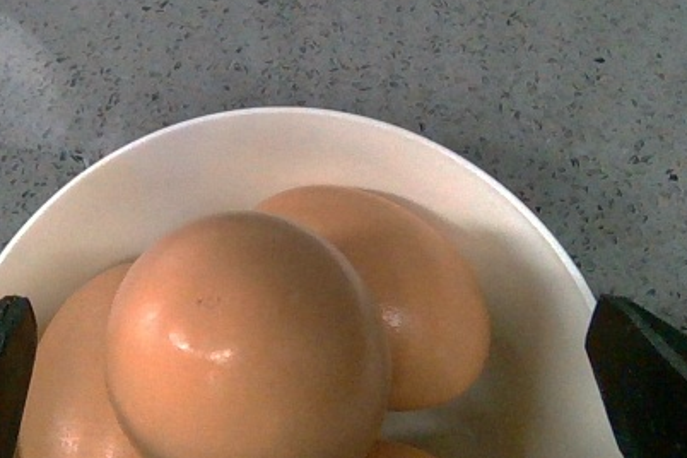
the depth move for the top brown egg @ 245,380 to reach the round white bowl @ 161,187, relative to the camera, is farther
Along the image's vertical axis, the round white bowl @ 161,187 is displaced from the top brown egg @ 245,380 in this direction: up.
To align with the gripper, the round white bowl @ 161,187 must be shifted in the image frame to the right.
